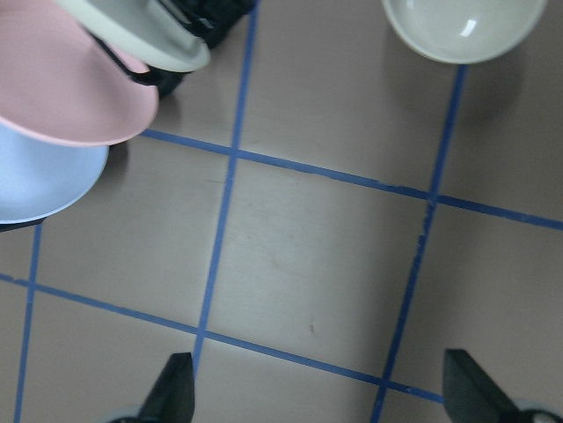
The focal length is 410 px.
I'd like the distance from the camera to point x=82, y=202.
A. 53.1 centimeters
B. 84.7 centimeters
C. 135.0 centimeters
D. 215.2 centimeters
A. 53.1 centimeters
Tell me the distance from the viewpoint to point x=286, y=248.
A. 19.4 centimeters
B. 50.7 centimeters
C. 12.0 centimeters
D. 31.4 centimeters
B. 50.7 centimeters
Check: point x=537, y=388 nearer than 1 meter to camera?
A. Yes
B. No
A. Yes
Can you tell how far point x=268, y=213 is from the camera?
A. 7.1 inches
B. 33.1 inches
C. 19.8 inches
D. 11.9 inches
C. 19.8 inches
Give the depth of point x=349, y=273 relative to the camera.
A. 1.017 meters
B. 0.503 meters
B. 0.503 meters
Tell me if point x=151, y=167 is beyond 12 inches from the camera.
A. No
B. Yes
B. Yes
